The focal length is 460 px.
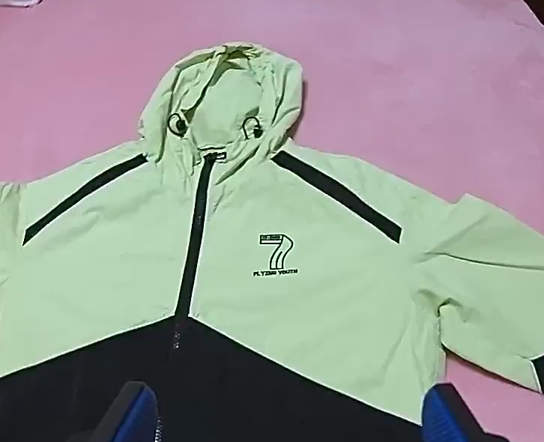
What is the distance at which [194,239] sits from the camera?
1.836ft

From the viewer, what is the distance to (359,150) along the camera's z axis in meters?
0.646

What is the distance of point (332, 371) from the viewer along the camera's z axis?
0.433 metres

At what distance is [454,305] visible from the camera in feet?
1.475

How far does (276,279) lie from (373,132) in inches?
11.58

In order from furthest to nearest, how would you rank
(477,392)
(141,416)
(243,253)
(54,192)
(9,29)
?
(9,29) → (54,192) → (243,253) → (477,392) → (141,416)

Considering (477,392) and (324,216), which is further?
(324,216)

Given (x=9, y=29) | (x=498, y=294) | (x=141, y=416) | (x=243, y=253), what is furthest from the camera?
(x=9, y=29)

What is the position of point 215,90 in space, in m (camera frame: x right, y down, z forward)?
(-0.090, -0.208, 0.705)

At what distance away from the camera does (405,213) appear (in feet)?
1.825

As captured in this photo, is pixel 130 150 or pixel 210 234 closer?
pixel 210 234

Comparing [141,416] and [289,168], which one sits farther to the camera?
[289,168]

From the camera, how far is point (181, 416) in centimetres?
40.8

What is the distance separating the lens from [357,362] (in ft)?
1.432

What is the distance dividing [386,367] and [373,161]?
12.05 inches

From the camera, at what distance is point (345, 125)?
2.245 ft

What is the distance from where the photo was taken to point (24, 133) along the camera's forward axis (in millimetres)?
745

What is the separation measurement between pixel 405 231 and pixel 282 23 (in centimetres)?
59.3

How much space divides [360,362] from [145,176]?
380 millimetres

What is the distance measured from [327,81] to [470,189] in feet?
1.045

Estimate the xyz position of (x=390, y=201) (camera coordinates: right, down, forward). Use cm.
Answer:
(15.1, -2.6, 57.1)

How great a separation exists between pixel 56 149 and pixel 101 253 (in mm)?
268

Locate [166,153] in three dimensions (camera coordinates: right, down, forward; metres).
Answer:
(-0.150, -0.098, 0.641)
